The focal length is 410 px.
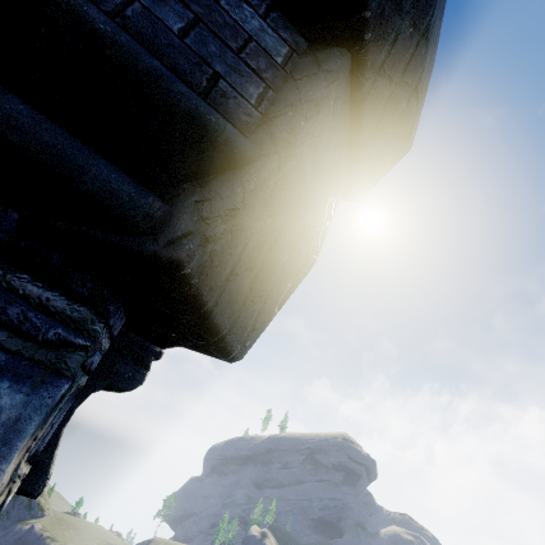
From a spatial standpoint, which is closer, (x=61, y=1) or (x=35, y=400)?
(x=61, y=1)

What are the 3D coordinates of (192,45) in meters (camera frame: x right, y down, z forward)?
(-0.30, -0.87, 1.53)

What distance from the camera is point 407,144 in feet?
9.40

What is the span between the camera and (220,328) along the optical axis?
174 cm

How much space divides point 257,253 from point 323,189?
1.95ft

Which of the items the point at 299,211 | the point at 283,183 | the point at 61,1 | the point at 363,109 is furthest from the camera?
the point at 363,109

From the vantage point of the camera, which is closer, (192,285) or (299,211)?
(192,285)

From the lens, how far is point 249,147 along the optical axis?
1.51 metres

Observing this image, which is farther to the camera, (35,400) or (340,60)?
(340,60)

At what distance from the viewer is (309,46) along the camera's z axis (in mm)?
1903

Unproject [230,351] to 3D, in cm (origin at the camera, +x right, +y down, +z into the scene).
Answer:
(-18, 35, 194)

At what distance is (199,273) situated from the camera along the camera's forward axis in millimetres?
1406

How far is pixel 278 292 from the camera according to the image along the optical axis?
2.04 metres

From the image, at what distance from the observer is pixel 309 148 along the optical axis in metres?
1.63

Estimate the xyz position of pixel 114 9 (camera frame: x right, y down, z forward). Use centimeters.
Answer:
(-53, -89, 138)

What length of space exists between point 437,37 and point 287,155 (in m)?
2.21

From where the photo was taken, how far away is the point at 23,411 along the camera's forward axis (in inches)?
61.3

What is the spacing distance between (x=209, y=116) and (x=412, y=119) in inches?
71.1

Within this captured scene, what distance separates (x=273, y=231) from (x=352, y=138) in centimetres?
98

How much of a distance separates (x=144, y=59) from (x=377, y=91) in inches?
50.8

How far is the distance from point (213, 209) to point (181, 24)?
29.3 inches

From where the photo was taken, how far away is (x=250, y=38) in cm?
171

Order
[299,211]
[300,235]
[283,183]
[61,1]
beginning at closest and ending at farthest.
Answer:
[61,1] → [283,183] → [299,211] → [300,235]
